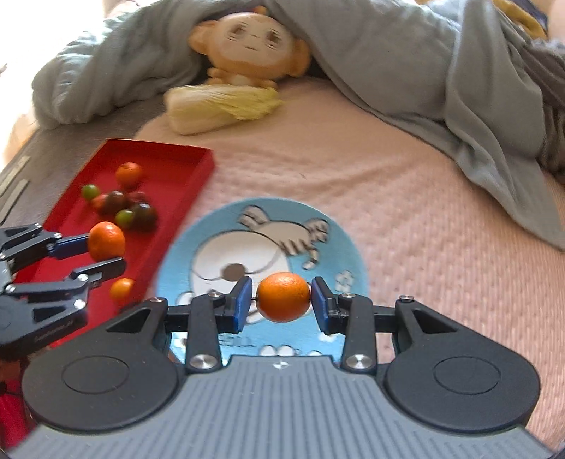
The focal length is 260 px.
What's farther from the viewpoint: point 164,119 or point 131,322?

Looks like point 164,119.

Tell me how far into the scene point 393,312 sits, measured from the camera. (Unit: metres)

Approximately 0.090 m.

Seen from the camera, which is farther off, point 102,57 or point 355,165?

Point 102,57, by depth.

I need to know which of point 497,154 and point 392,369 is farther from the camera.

That would be point 497,154.

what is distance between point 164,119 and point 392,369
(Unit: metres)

approx 0.541 m

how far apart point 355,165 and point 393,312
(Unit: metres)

About 0.278 m.

